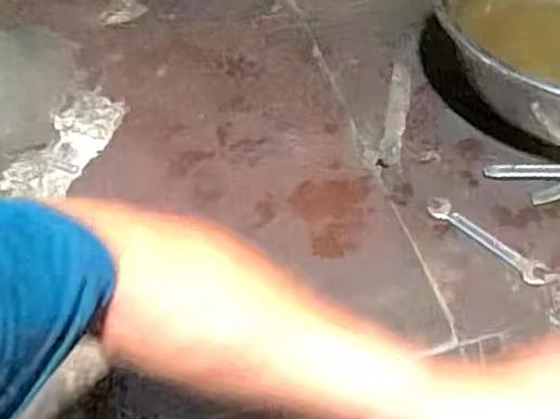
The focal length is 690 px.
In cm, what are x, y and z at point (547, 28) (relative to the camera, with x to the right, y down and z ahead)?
(36.3, -24.3, 87.1)

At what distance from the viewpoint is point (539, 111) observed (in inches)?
29.42

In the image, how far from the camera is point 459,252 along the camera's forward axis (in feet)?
2.261

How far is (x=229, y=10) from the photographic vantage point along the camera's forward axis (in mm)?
1033

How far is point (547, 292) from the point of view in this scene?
65.5 centimetres

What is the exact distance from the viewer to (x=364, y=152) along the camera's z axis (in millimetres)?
796

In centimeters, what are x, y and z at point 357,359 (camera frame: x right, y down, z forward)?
(4.2, 7.6, 37.1)

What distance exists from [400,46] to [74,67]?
431 mm

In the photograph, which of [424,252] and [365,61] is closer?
[424,252]

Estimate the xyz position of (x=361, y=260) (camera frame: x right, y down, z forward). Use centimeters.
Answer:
(8.4, 4.9, 69.9)

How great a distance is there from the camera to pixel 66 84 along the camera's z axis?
0.929 meters

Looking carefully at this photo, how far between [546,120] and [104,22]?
663 mm

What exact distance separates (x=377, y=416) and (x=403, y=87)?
56.4 cm

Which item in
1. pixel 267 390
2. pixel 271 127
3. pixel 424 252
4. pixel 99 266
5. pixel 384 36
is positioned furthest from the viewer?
pixel 384 36

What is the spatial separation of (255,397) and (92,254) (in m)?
0.115

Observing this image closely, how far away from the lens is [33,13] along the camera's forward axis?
1.079 metres

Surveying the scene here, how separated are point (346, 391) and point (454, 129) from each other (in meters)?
0.507

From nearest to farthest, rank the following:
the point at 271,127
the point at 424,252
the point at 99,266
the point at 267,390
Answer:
the point at 99,266, the point at 267,390, the point at 424,252, the point at 271,127

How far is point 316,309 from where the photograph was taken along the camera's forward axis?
1.237 ft

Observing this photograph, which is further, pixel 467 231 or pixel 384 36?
pixel 384 36

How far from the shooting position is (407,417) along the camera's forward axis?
367 mm

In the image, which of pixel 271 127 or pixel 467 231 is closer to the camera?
pixel 467 231
